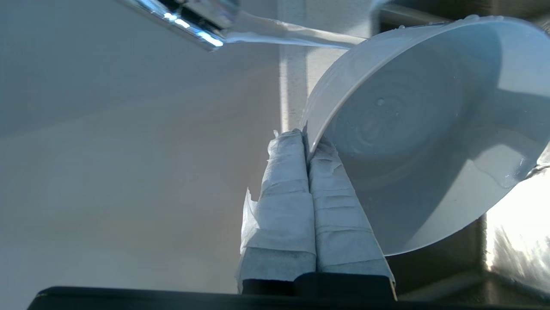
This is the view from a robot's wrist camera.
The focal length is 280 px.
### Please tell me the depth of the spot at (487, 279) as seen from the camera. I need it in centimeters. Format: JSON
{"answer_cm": 43.5}

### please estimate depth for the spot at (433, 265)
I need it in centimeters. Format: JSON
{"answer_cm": 43.8}

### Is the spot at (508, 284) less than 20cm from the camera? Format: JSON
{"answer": false}

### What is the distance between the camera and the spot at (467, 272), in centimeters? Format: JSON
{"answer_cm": 44.5}

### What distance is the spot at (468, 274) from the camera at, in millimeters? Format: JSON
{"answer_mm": 443}

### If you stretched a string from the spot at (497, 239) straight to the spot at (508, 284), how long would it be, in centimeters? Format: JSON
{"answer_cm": 6.9}

